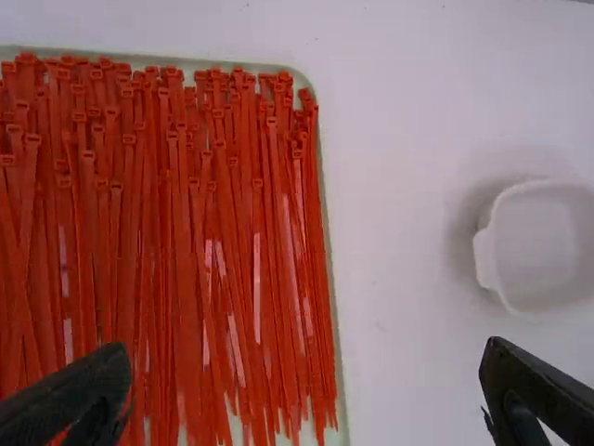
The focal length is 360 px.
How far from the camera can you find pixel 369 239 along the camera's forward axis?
1.188ft

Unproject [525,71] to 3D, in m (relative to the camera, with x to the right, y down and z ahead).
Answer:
(0.280, -0.197, 0.456)

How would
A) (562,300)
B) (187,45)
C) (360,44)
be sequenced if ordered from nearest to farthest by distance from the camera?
(187,45) < (360,44) < (562,300)

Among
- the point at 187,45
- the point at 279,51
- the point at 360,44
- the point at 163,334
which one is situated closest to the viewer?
the point at 163,334

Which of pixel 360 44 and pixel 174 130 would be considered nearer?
pixel 174 130

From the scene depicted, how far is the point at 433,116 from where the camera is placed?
0.401 m

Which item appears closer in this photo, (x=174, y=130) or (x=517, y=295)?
(x=174, y=130)

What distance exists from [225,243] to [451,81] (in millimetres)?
317

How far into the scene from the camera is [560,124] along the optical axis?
470 millimetres

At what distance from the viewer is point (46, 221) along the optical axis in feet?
0.861

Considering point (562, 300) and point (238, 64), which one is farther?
point (562, 300)

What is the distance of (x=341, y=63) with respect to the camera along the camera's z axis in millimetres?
366

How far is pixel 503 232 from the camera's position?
420 mm

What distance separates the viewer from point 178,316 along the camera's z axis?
29.0cm

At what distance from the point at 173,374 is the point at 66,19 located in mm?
294

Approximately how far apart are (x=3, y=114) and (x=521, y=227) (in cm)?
51.1

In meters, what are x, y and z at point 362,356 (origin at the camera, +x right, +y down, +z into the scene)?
(0.056, 0.126, 0.351)

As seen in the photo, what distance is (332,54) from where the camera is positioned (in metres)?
0.363

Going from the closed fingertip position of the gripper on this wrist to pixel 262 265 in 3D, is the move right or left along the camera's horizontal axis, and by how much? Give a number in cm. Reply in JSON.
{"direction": "left", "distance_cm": 3.8}

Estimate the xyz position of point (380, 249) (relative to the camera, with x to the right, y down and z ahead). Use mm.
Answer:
(75, 23, 366)

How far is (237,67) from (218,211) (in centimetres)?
12.8

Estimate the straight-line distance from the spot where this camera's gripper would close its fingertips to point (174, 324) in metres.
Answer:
0.225

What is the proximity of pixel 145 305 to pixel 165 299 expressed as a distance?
0.050ft

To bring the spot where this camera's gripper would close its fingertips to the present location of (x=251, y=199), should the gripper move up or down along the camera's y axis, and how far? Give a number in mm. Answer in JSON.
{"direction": "up", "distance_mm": 58}

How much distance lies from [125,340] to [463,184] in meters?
0.368

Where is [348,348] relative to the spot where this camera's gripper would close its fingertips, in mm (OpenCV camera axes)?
(41, 82, 251)

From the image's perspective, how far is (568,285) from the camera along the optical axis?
437 mm
